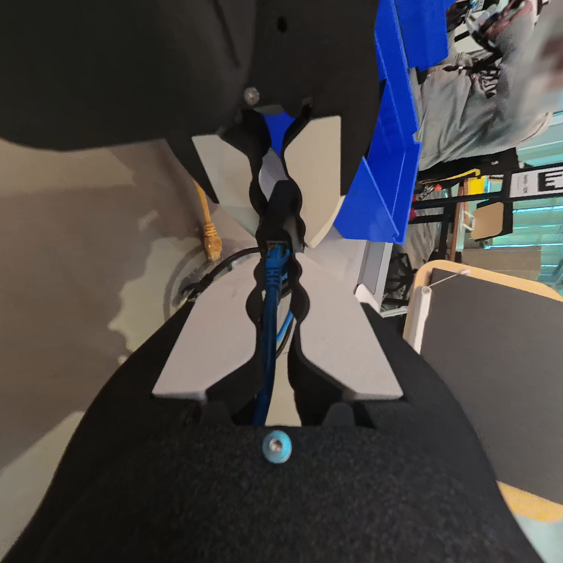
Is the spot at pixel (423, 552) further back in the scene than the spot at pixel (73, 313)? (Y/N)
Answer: N
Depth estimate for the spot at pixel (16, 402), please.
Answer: 142 millimeters
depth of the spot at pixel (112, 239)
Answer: 174 millimeters
